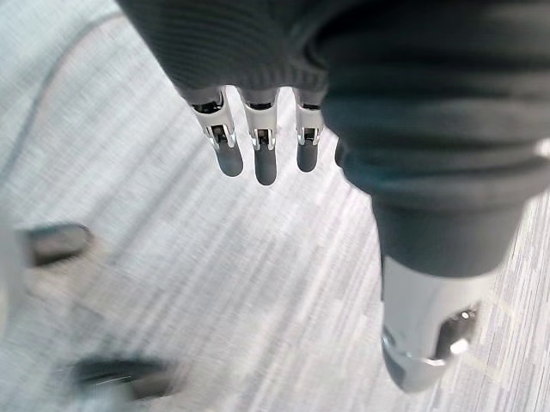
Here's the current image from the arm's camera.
* **point (171,129) camera distance:** 53.9 centimeters
* **measured depth of point (125,353):** 47.5 centimeters
* **d(point (432,378), point (110,49)):** 67.2 centimeters
* **line length point (508,370) to point (100,71):** 179.3 centimeters
* **sensor-to-point (508,370) distance:** 114.5 centimeters
